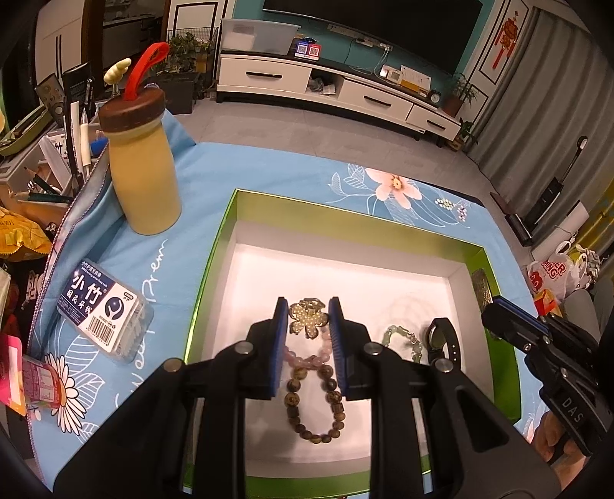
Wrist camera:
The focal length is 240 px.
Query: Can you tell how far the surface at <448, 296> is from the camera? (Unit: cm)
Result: 25.5 cm
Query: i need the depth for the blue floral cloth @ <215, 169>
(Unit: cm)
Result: 28.7 cm
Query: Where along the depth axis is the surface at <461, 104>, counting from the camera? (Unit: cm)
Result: 161.0 cm
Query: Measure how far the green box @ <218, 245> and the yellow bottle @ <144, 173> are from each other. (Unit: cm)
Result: 10.3 cm
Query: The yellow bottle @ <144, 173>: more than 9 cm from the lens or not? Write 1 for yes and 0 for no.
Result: 1
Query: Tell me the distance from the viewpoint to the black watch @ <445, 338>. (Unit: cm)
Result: 19.1 cm
